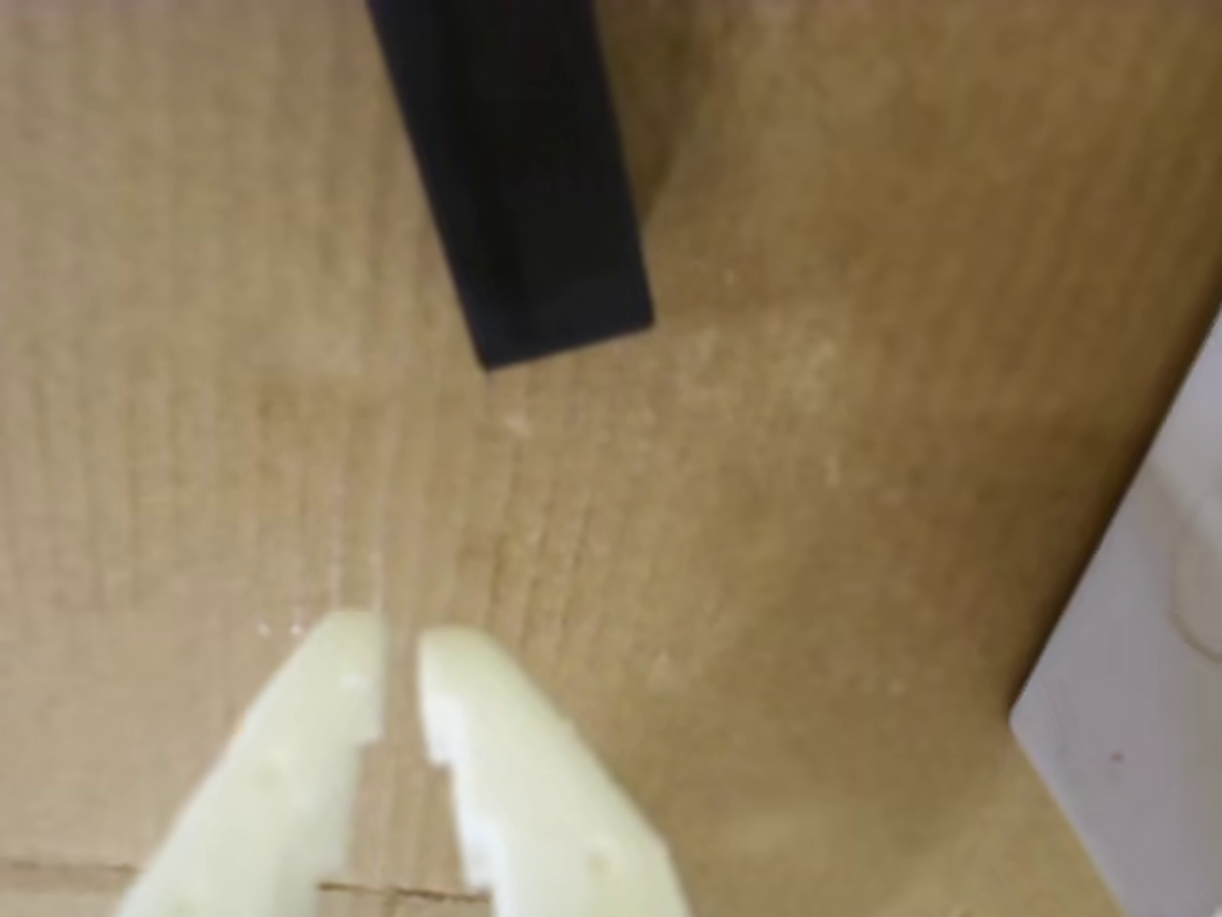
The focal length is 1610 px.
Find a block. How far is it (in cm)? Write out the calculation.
Location: (512, 170)
Endpoints: (424, 187), (619, 134)
Span in the image = sqrt((619 - 424)^2 + (187 - 134)^2) = 202 px
Actual span: about 1.5 cm
Distance from the camera = focal length * actual span / span in the image = 1610 * 1.5 / 202 = 12.0 cm
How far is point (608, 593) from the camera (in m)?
0.16
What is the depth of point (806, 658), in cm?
16.7
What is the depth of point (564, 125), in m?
0.12
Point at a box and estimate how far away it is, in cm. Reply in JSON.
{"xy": [1144, 705], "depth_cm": 14.7}
